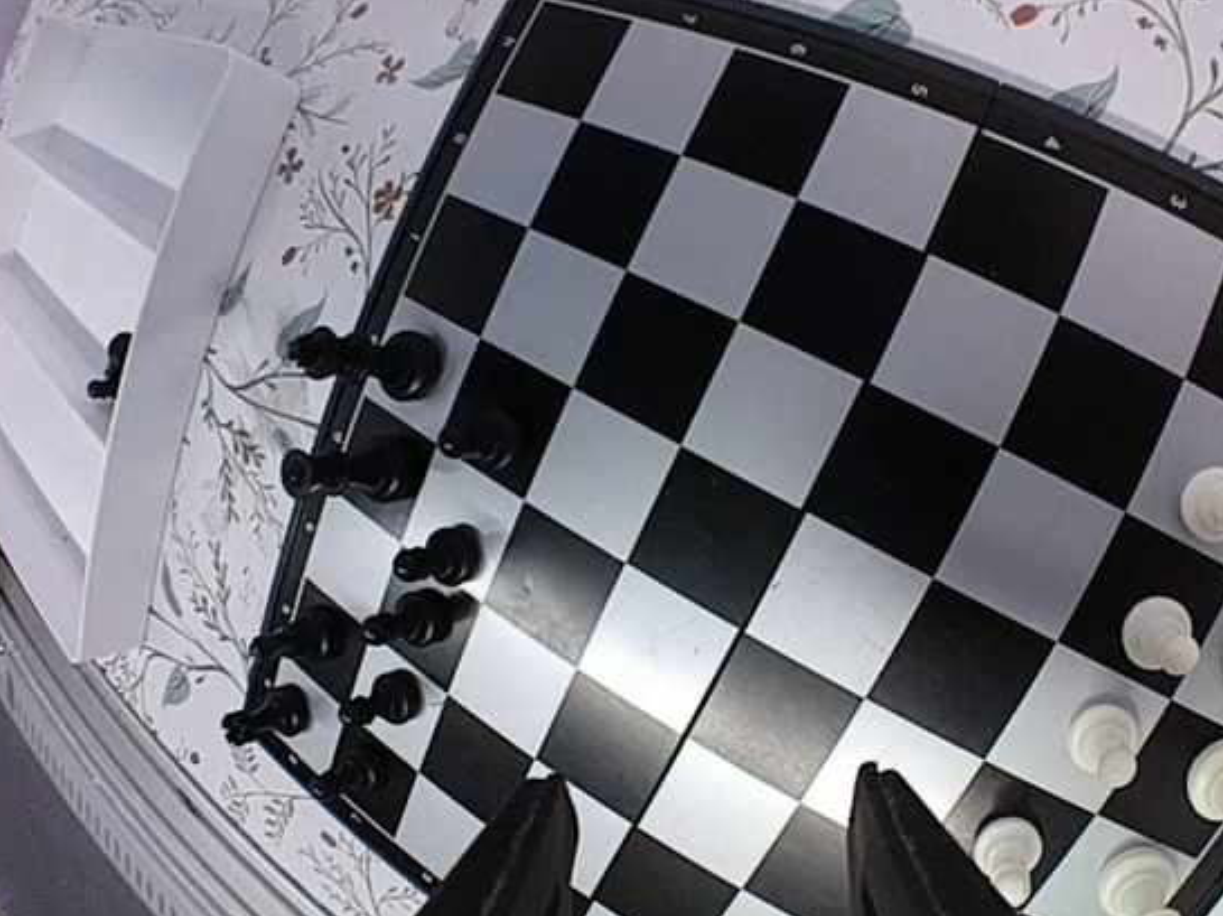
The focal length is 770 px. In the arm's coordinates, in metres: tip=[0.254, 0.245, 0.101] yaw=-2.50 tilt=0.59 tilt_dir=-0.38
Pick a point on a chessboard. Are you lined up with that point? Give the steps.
Chessboard: at (845, 334)
Going straight down, the gripper lands at: (816, 665)
Error right in the image: about 0.008 m
Error up in the image: about 0.074 m
Image right, in the arm's axes = (cos(yaw), sin(yaw)) = (cos(-2.50), sin(-2.50)) = (-0.801, -0.598)
Image up, in the arm's axes = (-sin(yaw), cos(yaw)) = (0.598, -0.801)
Move = error right * image right + error up * image up = 0.008 * (-0.801, -0.598) + 0.074 * (0.598, -0.801) = (0.038, -0.064) m
Goal = tip + move = (0.254, 0.245) + (0.038, -0.064) = (0.292, 0.181) m
Length of the move = sqrt(0.038^2 + (-0.064)^2) = 0.074 m
Lined up (within 0.02 m)? 0.074 >= 0.02, so no
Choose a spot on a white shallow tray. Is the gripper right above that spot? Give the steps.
White shallow tray: at (128, 175)
Going straight down, the gripper lands at: (816, 665)
Error right in the image: about -0.320 m
Error up in the image: about 0.189 m
Image right, in the arm's axes = (cos(yaw), sin(yaw)) = (cos(-2.50), sin(-2.50)) = (-0.801, -0.598)
Image up, in the arm's axes = (-sin(yaw), cos(yaw)) = (0.598, -0.801)
Move = error right * image right + error up * image up = -0.320 * (-0.801, -0.598) + 0.189 * (0.598, -0.801) = (0.369, 0.040) m
Goal = tip + move = (0.254, 0.245) + (0.369, 0.040) = (0.623, 0.285) m
Length of the move = sqrt(0.369^2 + 0.040^2) = 0.371 m
Lined up (within 0.02 m)? 0.371 >= 0.02, so no
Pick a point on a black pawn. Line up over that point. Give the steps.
Black pawn: at (449, 558)
Going straight down, the gripper lands at: (816, 665)
Error right in the image: about -0.093 m
Error up in the image: about 0.024 m
Image right, in the arm's axes = (cos(yaw), sin(yaw)) = (cos(-2.50), sin(-2.50)) = (-0.801, -0.598)
Image up, in the arm's axes = (-sin(yaw), cos(yaw)) = (0.598, -0.801)
Move = error right * image right + error up * image up = -0.093 * (-0.801, -0.598) + 0.024 * (0.598, -0.801) = (0.089, 0.036) m
Goal = tip + move = (0.254, 0.245) + (0.089, 0.036) = (0.343, 0.281) m
Length of the move = sqrt(0.089^2 + 0.036^2) = 0.096 m
Lined up before moving (within 0.02 m)? 0.096 >= 0.02, so no
